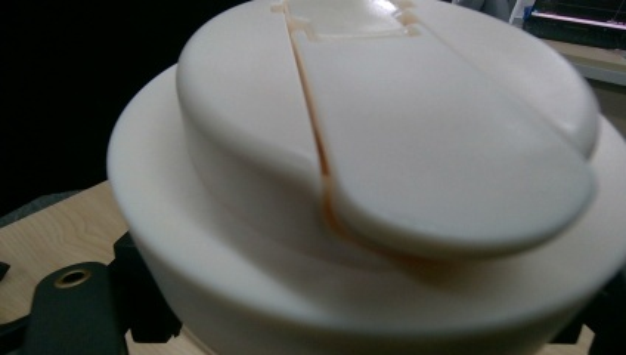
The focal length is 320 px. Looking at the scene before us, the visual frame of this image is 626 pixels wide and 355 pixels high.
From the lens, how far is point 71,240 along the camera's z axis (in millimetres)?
422

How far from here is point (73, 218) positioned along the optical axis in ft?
1.487

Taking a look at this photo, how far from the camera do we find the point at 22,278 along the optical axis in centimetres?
37.4

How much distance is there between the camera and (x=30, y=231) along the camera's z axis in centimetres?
43.0

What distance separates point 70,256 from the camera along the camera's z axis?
1.315 ft

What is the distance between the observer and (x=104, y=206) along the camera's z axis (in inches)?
18.68

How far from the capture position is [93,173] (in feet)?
2.066

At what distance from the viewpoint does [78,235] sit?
1.404ft
